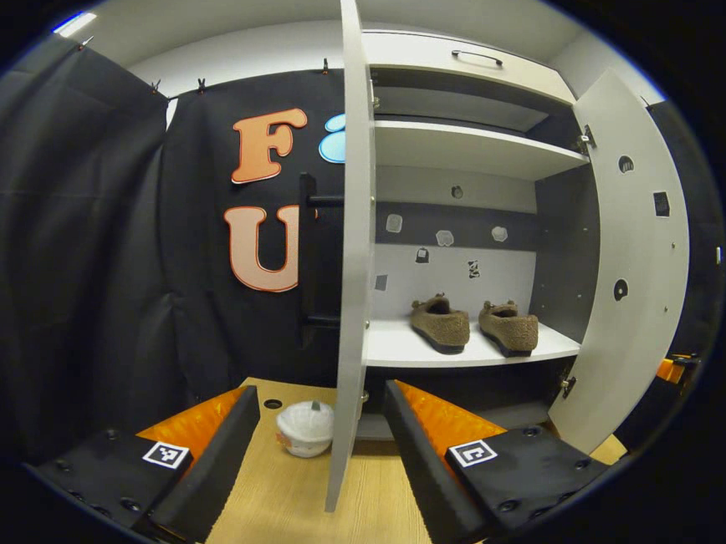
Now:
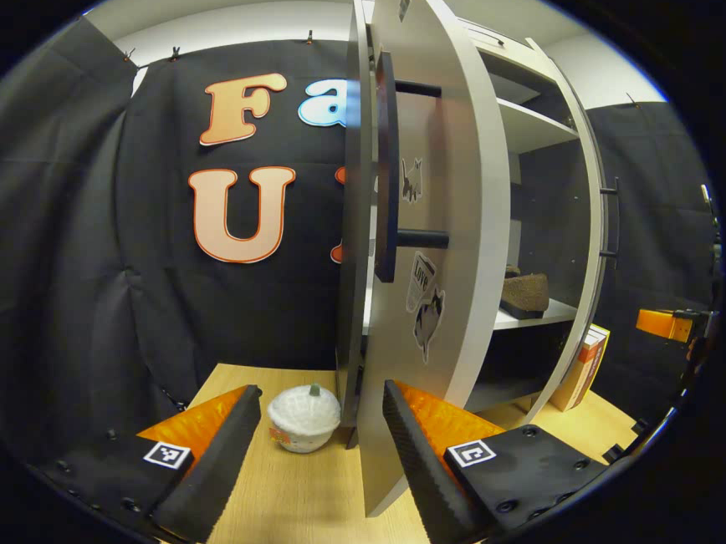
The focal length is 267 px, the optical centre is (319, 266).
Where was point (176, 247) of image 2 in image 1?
[216, 273]
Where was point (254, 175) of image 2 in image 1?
[281, 212]
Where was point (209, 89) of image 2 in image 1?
[237, 126]
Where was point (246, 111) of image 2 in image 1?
[271, 149]
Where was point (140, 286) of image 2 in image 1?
[182, 306]
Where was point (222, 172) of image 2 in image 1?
[253, 209]
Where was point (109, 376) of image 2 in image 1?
[148, 382]
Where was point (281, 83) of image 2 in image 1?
[302, 119]
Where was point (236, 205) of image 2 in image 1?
[266, 240]
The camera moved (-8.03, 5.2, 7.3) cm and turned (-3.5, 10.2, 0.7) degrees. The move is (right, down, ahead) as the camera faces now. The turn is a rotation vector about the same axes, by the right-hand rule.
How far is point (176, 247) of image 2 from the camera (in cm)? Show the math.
Same point in image 1: (216, 273)
Lens distortion: too large to triangulate
Depth ≈ 76.6 cm
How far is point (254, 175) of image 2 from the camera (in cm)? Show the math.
Same point in image 1: (281, 212)
Lens distortion: too large to triangulate
Depth ≈ 71.1 cm
